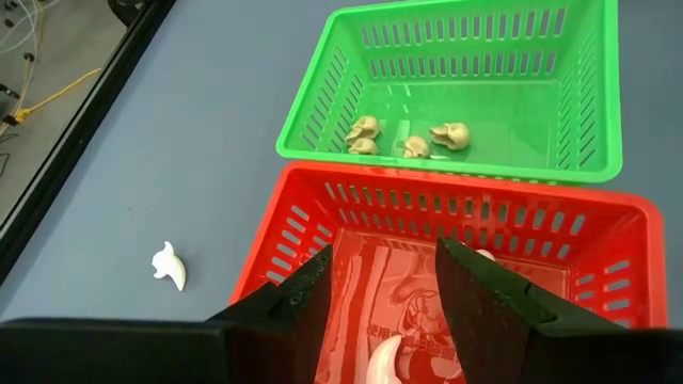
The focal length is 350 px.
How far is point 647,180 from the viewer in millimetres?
171

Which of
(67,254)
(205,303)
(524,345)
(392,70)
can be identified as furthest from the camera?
(67,254)

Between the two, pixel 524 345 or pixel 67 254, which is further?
pixel 67 254

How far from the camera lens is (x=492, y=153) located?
0.202 meters

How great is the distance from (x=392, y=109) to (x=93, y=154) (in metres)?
0.298

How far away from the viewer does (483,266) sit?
0.082 m

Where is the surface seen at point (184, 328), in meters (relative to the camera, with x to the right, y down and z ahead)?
(-0.017, 0.014, 0.036)

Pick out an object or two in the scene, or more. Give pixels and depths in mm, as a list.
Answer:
- red basket (598, 230): 135 mm
- pale white trinket (385, 361): 161 mm
- green basket (332, 107): 221 mm

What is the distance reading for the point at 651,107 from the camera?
0.187 m

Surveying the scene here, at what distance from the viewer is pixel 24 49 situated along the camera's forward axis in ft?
8.231

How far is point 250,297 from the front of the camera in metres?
0.068

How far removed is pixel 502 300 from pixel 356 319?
0.128 m

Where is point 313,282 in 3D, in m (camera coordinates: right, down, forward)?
(-0.007, 0.019, 0.075)

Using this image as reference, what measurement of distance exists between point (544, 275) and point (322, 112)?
0.489ft

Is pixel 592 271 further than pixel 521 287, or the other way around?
pixel 592 271

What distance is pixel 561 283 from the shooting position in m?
0.161

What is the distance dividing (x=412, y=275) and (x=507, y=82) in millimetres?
138

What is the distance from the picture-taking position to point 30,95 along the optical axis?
6.887 ft
